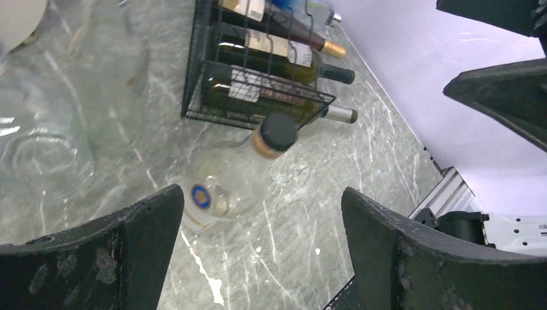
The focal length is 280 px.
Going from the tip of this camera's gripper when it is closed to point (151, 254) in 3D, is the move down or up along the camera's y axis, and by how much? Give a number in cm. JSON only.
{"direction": "down", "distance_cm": 2.1}

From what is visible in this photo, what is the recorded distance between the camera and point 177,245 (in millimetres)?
375

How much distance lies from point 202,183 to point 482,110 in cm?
22.0

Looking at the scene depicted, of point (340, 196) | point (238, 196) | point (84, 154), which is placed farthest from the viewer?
point (340, 196)

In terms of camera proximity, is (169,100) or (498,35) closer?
(169,100)

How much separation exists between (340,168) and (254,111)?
0.705ft

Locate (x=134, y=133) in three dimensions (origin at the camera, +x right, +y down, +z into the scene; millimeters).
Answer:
(-198, -34, 398)

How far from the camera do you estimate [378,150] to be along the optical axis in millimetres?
624

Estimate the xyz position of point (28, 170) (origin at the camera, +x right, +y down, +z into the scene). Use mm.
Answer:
(-296, 17, 334)

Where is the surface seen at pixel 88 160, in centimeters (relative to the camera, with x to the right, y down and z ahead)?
(-24.4, 0.5, 36.7)

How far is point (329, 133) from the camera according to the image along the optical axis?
0.58 m

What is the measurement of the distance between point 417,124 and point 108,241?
2.646ft

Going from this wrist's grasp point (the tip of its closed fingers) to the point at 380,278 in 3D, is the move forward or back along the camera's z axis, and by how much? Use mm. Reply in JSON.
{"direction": "back", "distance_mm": 54}

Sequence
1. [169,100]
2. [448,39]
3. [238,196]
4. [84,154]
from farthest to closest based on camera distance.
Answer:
[448,39] → [169,100] → [84,154] → [238,196]

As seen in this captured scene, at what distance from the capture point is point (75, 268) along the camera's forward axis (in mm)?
67

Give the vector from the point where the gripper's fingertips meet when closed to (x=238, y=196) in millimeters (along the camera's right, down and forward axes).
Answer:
(-27, 21, 120)

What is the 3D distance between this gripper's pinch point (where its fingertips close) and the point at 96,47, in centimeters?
18.0

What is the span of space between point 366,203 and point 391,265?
31mm

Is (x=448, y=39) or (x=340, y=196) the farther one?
(x=448, y=39)

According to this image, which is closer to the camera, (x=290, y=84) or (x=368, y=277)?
(x=368, y=277)

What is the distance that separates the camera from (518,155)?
1.999 feet

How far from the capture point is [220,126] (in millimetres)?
471

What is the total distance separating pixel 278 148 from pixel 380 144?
497 millimetres

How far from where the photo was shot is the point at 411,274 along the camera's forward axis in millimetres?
75

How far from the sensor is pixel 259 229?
17.09 inches

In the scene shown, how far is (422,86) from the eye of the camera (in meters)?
0.70

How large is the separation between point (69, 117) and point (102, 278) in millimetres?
386
